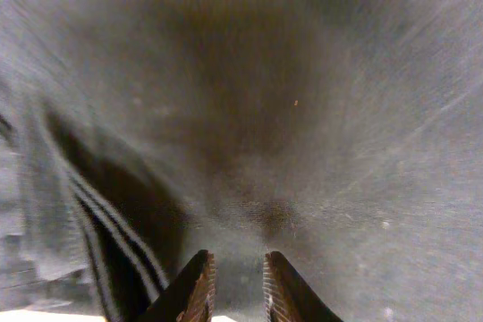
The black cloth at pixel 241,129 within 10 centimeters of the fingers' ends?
yes
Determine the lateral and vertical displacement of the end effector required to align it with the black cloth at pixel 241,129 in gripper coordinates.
0.1 centimeters right, then 3.9 centimeters up
